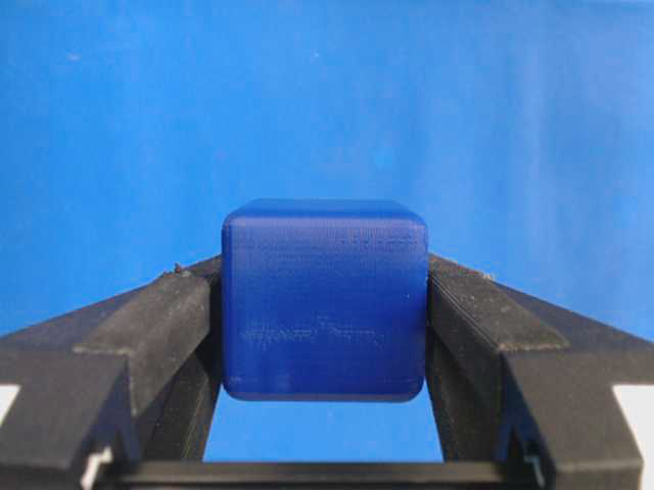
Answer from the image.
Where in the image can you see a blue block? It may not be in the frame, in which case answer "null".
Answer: [324, 298]
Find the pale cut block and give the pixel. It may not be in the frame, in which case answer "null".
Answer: null
